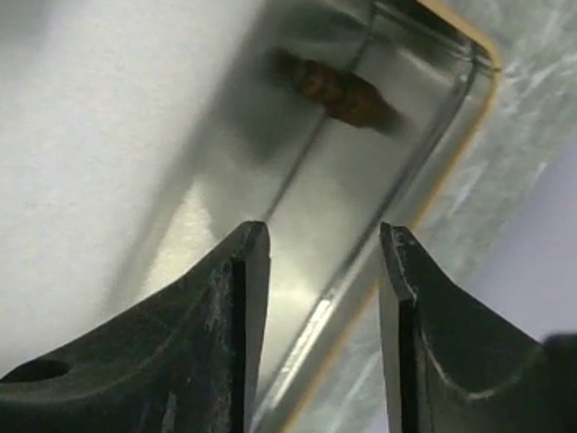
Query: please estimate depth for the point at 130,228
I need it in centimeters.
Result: 21.4 cm
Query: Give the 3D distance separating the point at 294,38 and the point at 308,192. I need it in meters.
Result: 0.057 m
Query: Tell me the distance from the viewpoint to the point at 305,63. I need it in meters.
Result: 0.218 m
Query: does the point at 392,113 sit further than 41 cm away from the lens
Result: nope
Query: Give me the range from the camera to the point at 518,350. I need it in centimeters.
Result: 7.9 cm
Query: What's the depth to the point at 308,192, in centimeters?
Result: 24.4 cm
